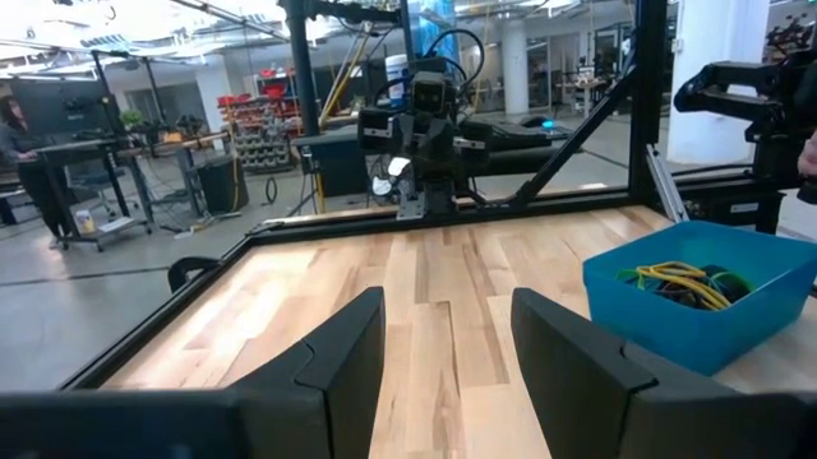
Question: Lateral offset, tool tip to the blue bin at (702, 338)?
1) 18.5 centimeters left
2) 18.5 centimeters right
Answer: 2)

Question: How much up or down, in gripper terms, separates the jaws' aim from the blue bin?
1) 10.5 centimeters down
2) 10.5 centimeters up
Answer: 1)

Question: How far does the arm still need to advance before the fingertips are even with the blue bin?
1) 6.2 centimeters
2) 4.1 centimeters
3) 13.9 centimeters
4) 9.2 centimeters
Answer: 3)

